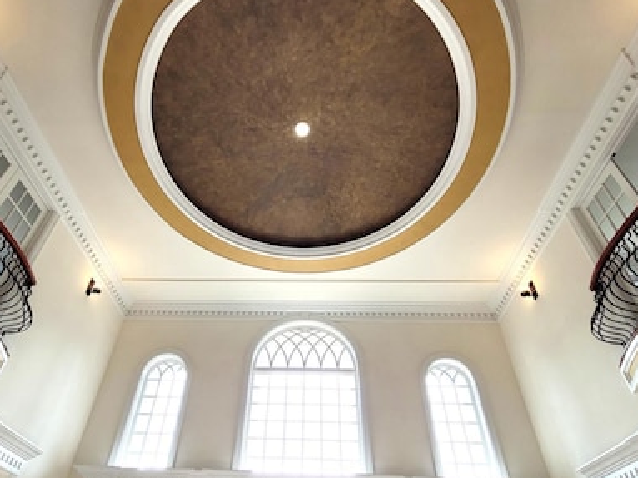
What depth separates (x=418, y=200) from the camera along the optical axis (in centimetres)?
528

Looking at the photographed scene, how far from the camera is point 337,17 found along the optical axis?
13.5 feet

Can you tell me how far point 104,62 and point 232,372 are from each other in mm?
3824

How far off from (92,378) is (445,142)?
494 centimetres

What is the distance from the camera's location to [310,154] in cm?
497

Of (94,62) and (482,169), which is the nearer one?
(94,62)

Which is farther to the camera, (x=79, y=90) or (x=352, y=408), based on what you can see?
(x=352, y=408)

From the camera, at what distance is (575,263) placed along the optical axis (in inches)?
187

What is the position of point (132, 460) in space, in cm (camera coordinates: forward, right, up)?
(496, -222, -262)

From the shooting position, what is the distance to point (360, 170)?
512cm

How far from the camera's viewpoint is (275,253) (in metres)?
5.59

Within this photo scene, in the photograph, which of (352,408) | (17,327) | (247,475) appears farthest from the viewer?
(352,408)

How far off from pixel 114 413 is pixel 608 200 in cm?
587

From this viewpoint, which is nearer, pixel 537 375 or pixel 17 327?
pixel 17 327

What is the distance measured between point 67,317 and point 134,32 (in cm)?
306

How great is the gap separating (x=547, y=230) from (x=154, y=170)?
4.35 meters

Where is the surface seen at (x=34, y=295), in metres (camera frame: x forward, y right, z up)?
(4.21, -2.83, -0.57)

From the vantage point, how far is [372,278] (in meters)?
6.11

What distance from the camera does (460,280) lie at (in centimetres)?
614

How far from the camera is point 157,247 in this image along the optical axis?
5.61 metres

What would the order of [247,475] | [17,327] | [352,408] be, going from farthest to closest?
[352,408]
[247,475]
[17,327]

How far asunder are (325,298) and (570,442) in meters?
3.24

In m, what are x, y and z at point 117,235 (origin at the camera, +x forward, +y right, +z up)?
(5.43, -2.52, 0.03)
